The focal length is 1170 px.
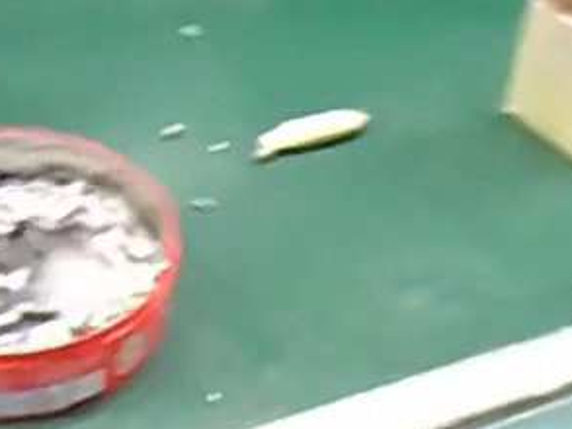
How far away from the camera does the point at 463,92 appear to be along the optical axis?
1148 millimetres

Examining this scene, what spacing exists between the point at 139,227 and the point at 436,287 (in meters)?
0.234

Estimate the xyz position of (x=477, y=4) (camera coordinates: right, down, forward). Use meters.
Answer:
(0.192, -0.213, 1.195)

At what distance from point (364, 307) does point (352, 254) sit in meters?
0.056

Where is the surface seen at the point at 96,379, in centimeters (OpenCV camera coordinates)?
(-13.0, 11.3, 79.9)

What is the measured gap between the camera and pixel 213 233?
95.4 cm

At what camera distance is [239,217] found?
96.9 cm

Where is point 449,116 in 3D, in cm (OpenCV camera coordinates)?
(15.4, -9.3, 111.6)

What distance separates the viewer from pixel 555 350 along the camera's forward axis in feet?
2.846

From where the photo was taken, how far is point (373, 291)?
0.908 m

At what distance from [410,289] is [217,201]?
18.6 cm

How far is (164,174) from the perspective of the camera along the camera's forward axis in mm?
996

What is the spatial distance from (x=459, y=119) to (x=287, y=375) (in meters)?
0.373

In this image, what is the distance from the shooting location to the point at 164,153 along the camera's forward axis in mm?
1020

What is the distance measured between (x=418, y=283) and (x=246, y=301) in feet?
0.440

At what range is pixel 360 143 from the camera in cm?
104.3

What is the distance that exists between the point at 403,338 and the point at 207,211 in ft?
0.674

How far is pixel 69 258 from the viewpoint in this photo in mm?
899
